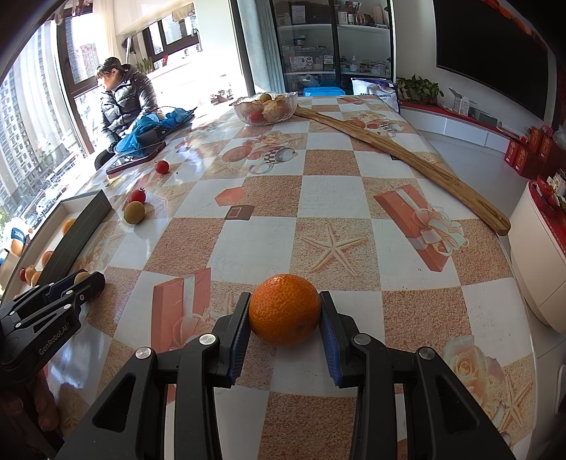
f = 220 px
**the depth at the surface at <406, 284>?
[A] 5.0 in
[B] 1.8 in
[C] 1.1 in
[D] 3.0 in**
A

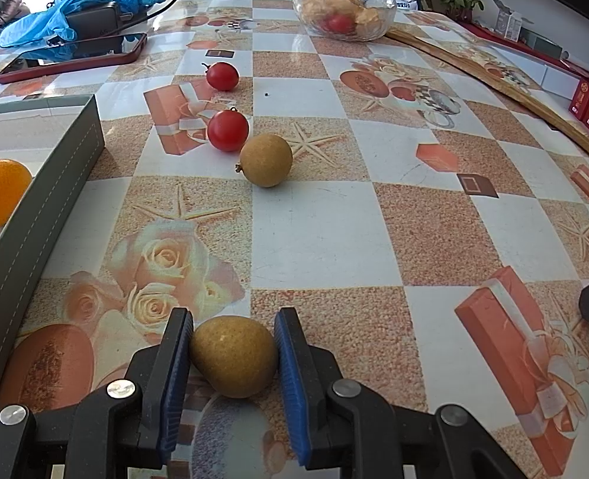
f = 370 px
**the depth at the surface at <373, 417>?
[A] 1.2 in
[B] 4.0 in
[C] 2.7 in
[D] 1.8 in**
C

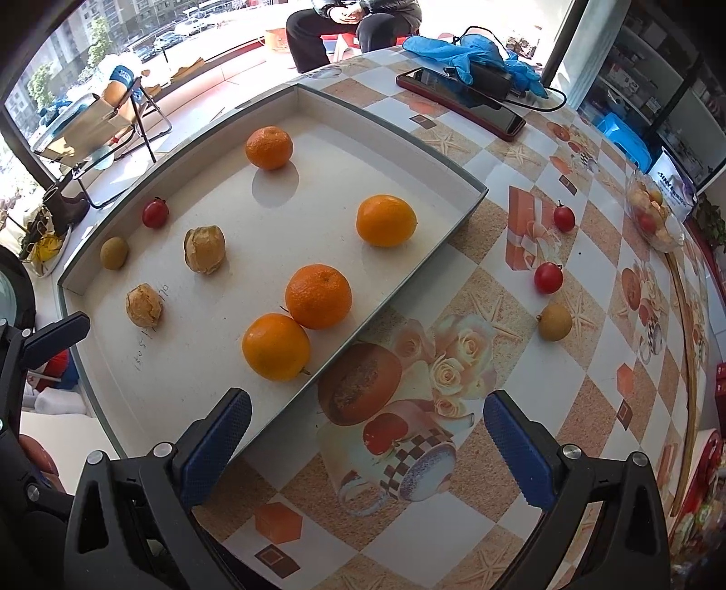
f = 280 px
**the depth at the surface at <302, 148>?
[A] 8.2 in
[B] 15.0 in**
A

